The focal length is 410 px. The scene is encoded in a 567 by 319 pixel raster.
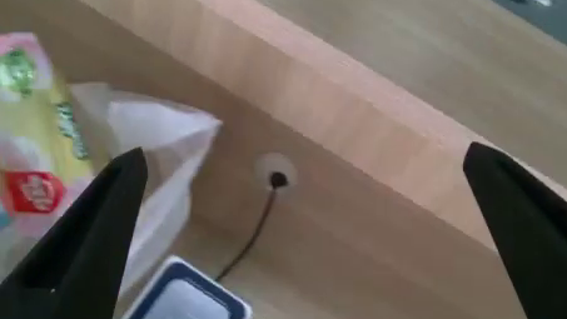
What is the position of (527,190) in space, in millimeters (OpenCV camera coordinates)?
(60, 8, 102)

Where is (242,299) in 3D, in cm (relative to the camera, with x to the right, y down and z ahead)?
(-4.3, 14.8, 42.4)

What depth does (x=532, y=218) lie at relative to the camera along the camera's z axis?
0.094 meters

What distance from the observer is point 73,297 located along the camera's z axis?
0.248ft

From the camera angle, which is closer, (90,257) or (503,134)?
(90,257)

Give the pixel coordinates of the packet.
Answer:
(29, 119)

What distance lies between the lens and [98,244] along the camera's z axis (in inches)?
3.43

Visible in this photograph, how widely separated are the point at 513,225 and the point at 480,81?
296mm

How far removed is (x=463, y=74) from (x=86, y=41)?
441 millimetres

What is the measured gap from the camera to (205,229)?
17.96 inches

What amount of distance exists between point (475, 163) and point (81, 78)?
19.01 inches

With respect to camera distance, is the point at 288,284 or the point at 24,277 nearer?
the point at 24,277

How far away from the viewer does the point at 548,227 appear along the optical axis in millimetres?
91

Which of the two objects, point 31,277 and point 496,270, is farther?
point 496,270

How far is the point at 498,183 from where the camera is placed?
0.109 m

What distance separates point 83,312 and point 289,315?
391 millimetres

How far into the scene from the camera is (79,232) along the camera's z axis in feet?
0.297

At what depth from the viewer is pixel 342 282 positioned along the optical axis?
0.482 meters
